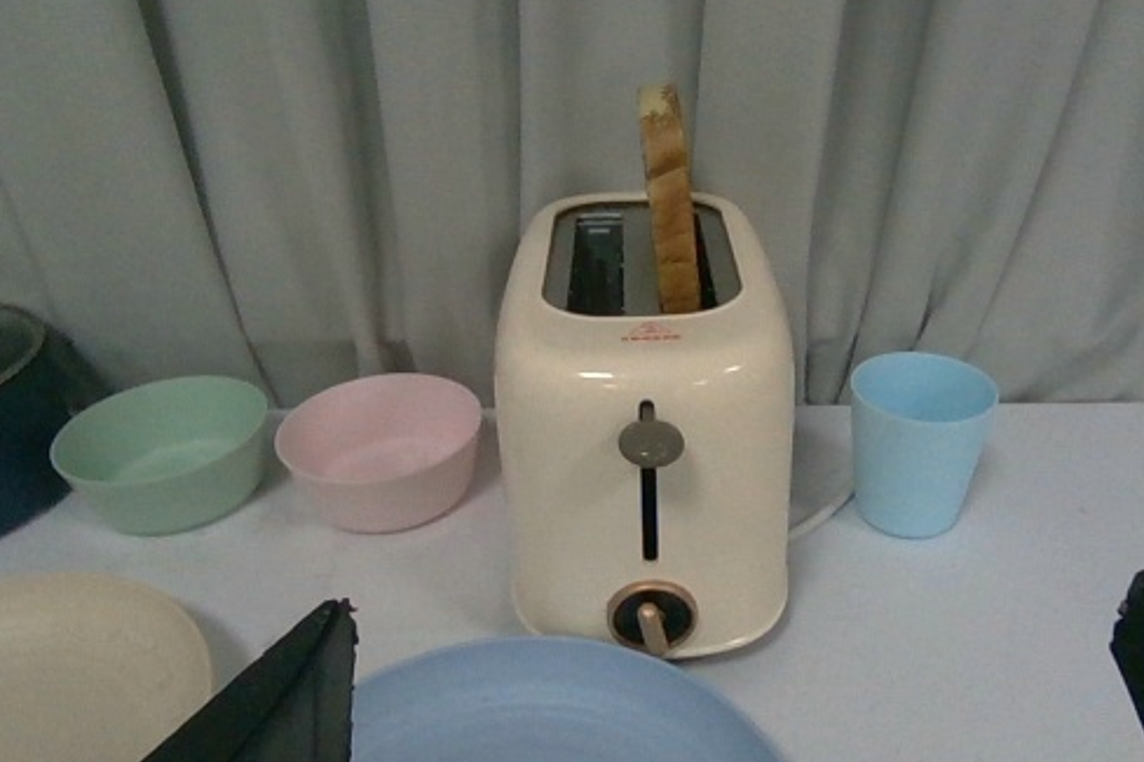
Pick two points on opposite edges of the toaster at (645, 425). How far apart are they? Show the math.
Actual size ≈ 12.1 cm
Edges: (498, 425), (791, 425)
Apparent size = 791 − 498 = 293 px
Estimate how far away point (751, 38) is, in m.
0.468
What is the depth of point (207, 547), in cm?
51.7
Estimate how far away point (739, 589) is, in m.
0.408
